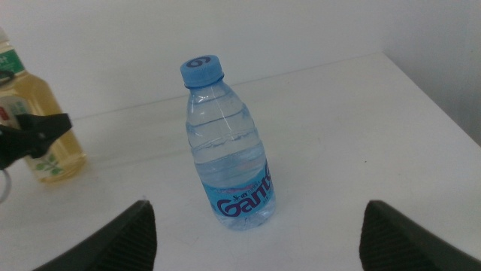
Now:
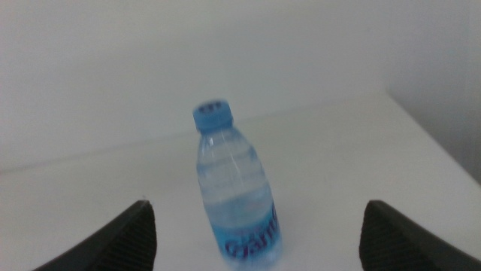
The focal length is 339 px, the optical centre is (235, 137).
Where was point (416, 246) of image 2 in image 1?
on the gripper
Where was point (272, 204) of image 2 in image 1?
[265, 164]
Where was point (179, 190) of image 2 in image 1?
[173, 152]
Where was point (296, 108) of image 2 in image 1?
[292, 68]
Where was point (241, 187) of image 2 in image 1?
[233, 146]
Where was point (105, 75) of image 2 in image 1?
[92, 34]
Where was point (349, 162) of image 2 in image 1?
[345, 122]
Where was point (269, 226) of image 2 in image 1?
[262, 186]
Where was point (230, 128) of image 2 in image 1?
[221, 85]
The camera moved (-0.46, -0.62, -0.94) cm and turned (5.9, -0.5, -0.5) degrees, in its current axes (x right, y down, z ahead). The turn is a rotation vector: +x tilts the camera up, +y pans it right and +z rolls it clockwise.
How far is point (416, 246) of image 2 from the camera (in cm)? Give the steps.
In image 1: it moves with the camera, so can't triangulate
Depth ≈ 8.5 cm
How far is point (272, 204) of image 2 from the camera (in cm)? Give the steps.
In image 1: (265, 164)
Lens distortion: small
Corrected for the turn = (265, 164) rotated by (-5.9, 0.5, 0.5) degrees = (268, 200)
Shift in x = 268 − 272 = -4 px, too small to triangulate
Depth ≈ 31.9 cm
